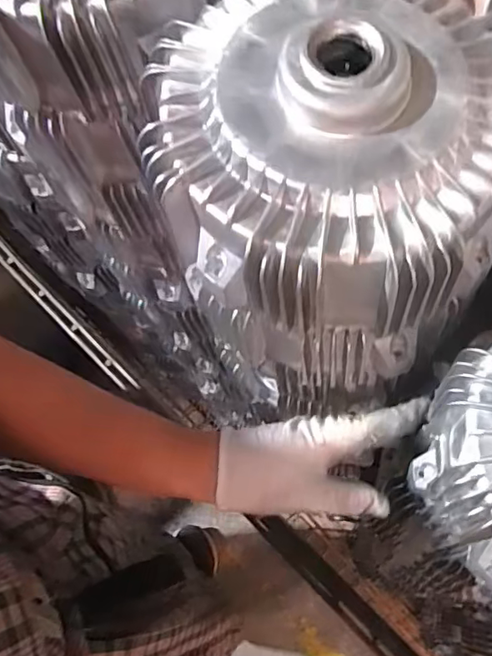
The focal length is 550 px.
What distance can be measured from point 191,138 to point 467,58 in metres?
0.137

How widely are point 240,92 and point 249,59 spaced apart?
0.061 feet

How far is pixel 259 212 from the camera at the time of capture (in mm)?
266

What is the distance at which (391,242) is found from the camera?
254mm

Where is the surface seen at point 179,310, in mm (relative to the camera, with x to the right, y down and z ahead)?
(-64, -12, 612)

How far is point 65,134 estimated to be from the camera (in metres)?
0.405

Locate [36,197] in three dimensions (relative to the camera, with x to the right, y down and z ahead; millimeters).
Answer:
(-212, -127, 660)

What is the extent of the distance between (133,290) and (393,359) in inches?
13.55

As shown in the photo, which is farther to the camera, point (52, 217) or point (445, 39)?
point (52, 217)

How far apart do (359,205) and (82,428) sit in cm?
22.7

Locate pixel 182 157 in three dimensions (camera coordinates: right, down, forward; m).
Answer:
(-0.026, -0.076, 0.284)

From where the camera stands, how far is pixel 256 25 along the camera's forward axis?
30.1 cm

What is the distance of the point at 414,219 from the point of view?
0.254 m

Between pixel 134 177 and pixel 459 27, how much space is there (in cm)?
23.7

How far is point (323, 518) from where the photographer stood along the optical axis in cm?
109.4

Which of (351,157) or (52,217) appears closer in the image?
(351,157)

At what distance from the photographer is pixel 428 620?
0.956 metres

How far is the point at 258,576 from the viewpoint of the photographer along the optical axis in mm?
1220

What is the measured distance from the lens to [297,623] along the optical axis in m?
1.145

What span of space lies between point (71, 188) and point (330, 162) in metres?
0.263
